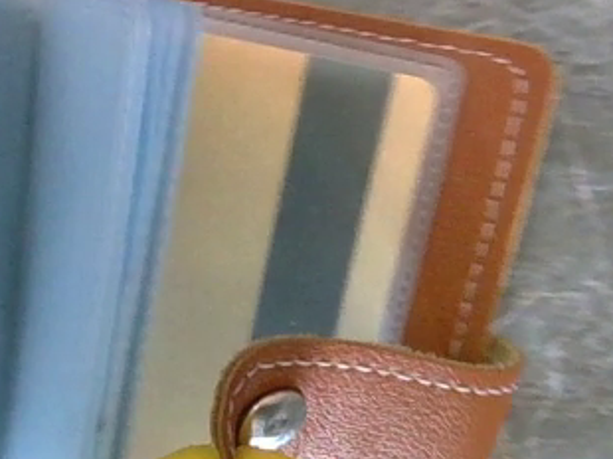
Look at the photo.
Input: Give the depth of the surface at (161, 426) relative to the camera. I need it in cm. Round it. Digits only.
Output: 11
Input: How far away does the surface at (610, 345) sit from the point where this was shot (cm)? Round it. Digits only.
Output: 11
Input: i need the depth for the surface at (414, 214)
I need it in cm. Round it. Digits only.
Output: 10
Input: Between the surface at (552, 277) and the surface at (364, 368), which is at greater depth?
Output: surface at (552, 277)
Input: Give the depth of the surface at (362, 109) relative to the camera. I need it in cm. Round it. Digits only.
Output: 10
Input: Compute the depth of the surface at (606, 374) in camera coordinates. I need it in cm. Round it. Digits only.
Output: 12
Input: What distance is there between the surface at (364, 368) and the surface at (161, 426) (cm)? Round it. Digits only.
Output: 4
